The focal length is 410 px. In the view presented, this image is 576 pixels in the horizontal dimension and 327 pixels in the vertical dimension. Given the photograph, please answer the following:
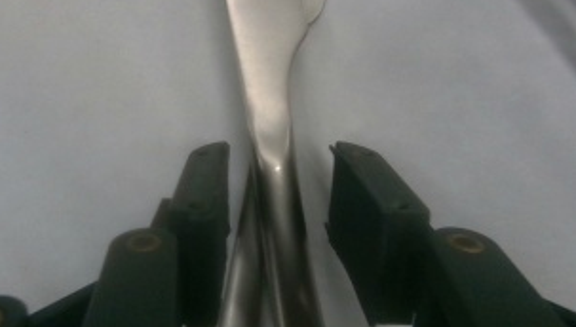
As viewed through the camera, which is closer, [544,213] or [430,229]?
[430,229]

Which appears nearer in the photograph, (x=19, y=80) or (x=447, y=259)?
(x=447, y=259)

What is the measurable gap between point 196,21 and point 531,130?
0.101 meters

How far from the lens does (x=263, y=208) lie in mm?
91

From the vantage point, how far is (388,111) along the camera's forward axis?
0.122 metres

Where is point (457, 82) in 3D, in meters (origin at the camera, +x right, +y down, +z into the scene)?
(0.048, -0.023, 0.124)

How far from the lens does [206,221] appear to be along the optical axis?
2.74 inches

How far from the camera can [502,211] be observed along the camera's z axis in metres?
0.122

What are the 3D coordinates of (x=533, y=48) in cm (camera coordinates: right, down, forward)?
(7.1, -3.4, 12.6)

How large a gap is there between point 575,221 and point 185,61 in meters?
0.119

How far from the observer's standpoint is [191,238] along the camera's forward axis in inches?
2.74

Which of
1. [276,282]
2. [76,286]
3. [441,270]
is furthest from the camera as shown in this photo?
[76,286]

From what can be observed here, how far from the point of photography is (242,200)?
11.6cm

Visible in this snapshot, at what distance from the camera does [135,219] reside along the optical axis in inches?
4.49

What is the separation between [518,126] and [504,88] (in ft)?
0.038

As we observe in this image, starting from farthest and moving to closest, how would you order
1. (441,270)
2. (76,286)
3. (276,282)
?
(76,286)
(276,282)
(441,270)

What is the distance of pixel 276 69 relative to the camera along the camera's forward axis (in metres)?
0.092

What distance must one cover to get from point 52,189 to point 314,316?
0.265 ft

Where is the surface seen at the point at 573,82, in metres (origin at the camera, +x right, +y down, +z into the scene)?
(0.081, -0.023, 0.126)

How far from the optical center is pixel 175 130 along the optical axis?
11.7 centimetres

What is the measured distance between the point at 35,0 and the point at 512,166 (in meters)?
0.148

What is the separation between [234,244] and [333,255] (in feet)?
0.092
